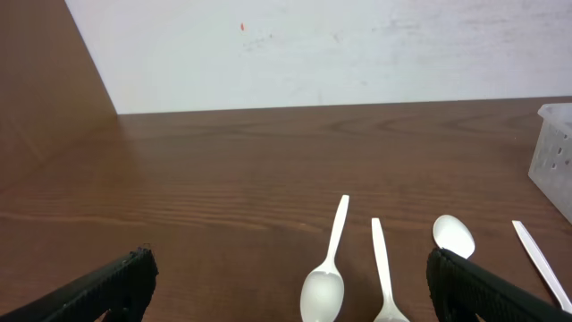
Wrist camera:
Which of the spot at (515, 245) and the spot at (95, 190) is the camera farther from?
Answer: spot at (95, 190)
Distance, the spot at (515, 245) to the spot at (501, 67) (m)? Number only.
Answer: 0.380
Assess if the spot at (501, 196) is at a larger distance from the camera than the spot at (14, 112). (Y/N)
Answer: N.
